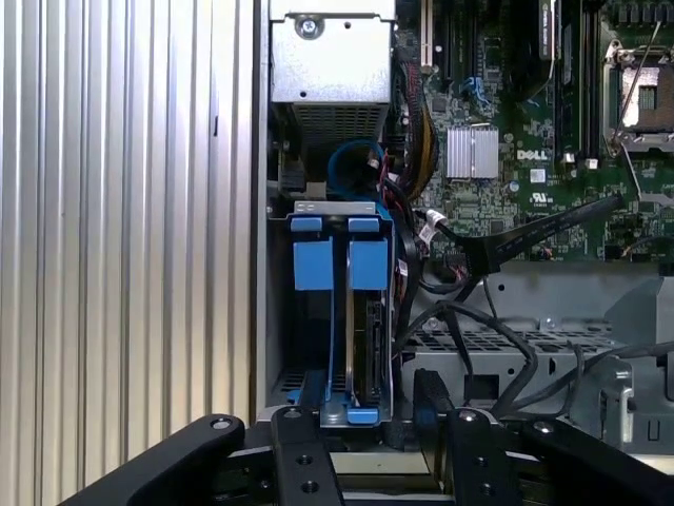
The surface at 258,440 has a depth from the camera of 10.6 centimetres.
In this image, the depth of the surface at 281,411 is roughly 11.4 centimetres.
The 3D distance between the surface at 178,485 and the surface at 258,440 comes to 2.4 centimetres.
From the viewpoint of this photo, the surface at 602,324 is 37.5 centimetres away.
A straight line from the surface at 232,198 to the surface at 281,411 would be 29.5 centimetres long.
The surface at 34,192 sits 37.6 centimetres from the camera.
